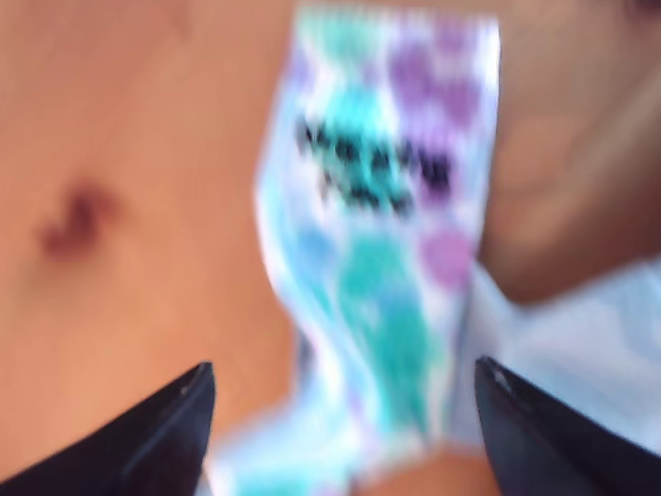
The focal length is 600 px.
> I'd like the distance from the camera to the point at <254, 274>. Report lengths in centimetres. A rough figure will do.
~23 cm
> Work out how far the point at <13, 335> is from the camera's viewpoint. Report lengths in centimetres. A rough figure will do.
~24 cm
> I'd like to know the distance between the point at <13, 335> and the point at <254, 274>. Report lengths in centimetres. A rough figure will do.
~10 cm
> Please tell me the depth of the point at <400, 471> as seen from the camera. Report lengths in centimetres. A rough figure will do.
~22 cm
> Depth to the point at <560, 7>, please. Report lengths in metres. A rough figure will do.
~0.21 m
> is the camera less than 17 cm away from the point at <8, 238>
no
